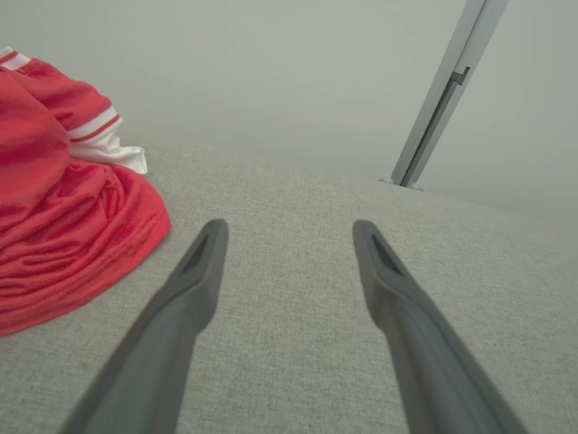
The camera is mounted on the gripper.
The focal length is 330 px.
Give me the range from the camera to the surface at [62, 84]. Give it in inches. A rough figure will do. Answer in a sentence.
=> Looking through the camera, the surface at [62, 84] is about 10 in away.
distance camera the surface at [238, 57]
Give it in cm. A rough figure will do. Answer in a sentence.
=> The estimated depth of the surface at [238, 57] from the camera is 64 cm.
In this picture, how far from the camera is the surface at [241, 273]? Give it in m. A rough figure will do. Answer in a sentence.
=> The surface at [241, 273] appears at a camera distance of 0.25 m.
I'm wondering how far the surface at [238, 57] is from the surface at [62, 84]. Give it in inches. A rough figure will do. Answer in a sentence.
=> The distance of the surface at [62, 84] from the surface at [238, 57] is about 18 in.
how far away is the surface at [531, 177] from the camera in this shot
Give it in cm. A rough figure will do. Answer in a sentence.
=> The surface at [531, 177] is at a depth of 72 cm.
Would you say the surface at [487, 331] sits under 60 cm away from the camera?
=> Yep
